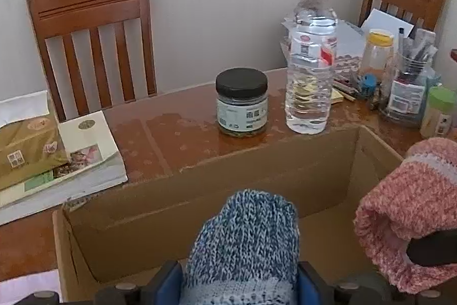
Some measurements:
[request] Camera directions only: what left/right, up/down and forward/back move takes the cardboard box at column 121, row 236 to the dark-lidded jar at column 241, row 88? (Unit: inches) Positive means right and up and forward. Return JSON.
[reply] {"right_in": 4, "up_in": 7, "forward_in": 6}
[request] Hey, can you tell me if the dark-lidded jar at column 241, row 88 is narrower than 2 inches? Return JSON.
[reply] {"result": false}
